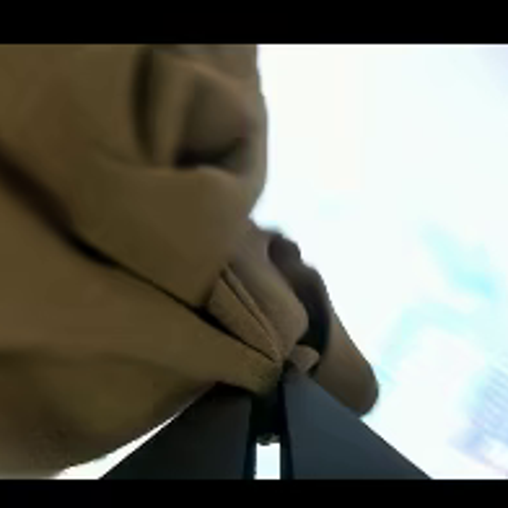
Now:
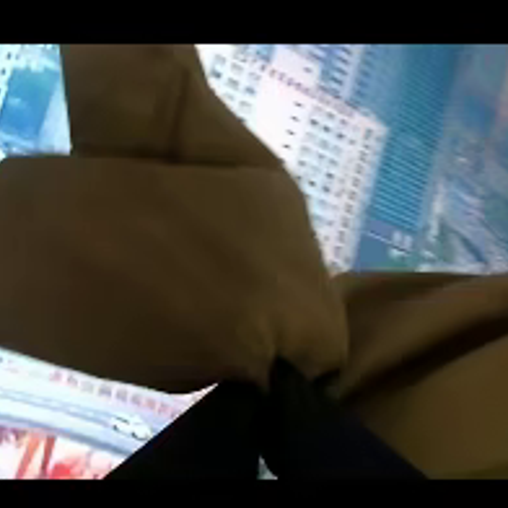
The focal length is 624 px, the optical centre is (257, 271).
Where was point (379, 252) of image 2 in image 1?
out of view
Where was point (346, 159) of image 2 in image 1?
out of view
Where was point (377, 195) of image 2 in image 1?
out of view
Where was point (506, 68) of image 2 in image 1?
out of view
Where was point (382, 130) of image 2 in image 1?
out of view
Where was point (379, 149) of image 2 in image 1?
out of view
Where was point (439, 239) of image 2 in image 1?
out of view
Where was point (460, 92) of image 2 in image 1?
out of view
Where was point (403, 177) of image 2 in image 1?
out of view
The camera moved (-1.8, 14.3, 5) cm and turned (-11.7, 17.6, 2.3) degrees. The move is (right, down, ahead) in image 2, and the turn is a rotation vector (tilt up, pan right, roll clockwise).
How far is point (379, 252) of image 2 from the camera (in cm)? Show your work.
In image 1: out of view, so can't triangulate
Depth ≈ 38.6 cm
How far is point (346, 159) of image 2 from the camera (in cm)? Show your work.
In image 1: out of view, so can't triangulate
Depth ≈ 36.5 cm
